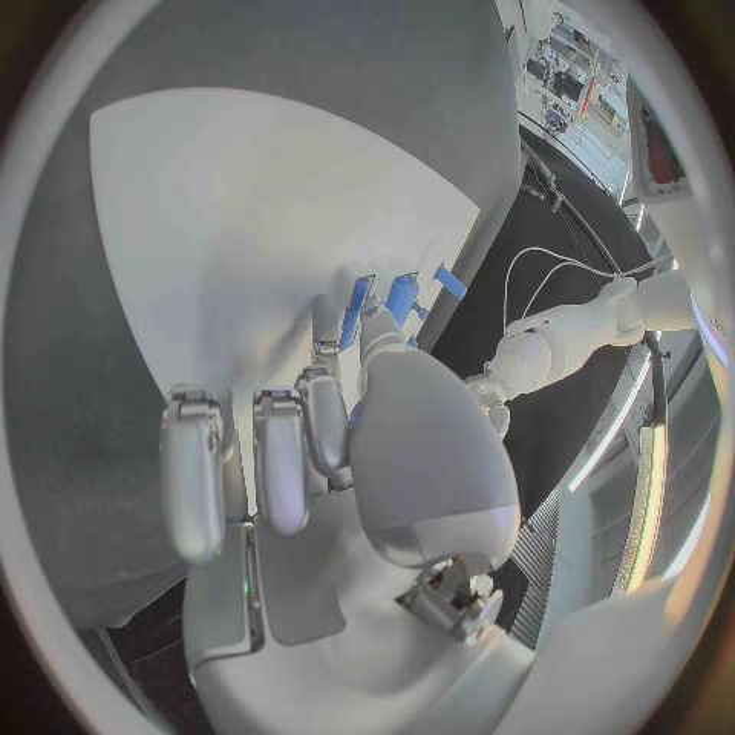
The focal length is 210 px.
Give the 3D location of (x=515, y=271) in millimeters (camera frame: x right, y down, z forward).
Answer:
(520, -256, 557)

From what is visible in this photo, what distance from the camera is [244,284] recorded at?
8.2cm

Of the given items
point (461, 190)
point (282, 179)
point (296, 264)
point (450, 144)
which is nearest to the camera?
point (282, 179)

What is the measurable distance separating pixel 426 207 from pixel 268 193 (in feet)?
0.451

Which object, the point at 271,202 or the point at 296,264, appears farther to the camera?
the point at 296,264

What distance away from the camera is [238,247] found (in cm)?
7.0

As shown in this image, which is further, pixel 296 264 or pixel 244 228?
pixel 296 264

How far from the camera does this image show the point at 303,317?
12.6cm

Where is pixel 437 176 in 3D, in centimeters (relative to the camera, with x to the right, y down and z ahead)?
(6.3, -12.6, 13.8)

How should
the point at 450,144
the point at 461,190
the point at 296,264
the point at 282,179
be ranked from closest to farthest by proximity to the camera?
the point at 282,179 → the point at 296,264 → the point at 450,144 → the point at 461,190

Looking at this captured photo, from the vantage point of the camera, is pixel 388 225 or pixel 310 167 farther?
pixel 388 225

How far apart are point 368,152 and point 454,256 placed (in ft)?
0.803

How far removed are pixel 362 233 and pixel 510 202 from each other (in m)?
0.610

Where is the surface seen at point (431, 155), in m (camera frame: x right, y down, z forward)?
(0.052, -0.125, 0.118)

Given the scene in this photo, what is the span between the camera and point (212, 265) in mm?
66

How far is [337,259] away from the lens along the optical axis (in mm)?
117

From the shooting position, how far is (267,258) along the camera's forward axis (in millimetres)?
83

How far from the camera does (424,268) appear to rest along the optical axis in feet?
0.731

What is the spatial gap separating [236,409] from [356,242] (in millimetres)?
115

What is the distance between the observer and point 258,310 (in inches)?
3.79

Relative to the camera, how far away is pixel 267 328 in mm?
108

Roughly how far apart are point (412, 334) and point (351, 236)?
0.836 ft

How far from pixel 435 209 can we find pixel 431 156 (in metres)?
0.049
